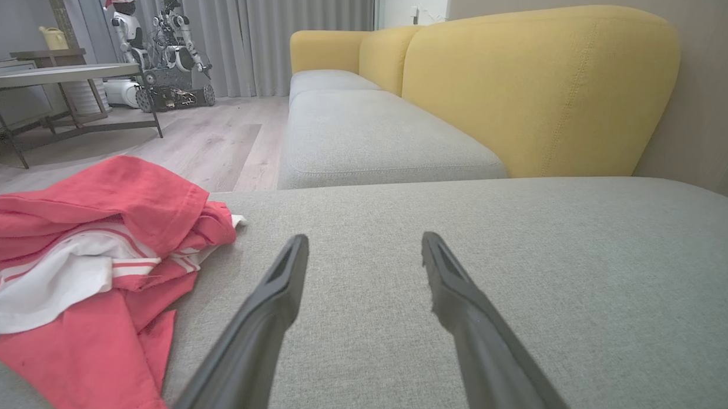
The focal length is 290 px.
**Question:** Find the distance between the table at column 63, row 75 and the camera. Use cm. Number only.
**Answer:** 140.6

**Question:** What's the distance to the surface at column 232, row 97 from the camera position? Use cm. Number only.
**Answer:** 339.4

**Question:** Depth comparison between the surface at column 482, row 26 and the surface at column 629, row 200: which is farther?
**Answer:** surface at column 482, row 26

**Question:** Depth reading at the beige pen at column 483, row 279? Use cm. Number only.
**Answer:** no beige pen in this image

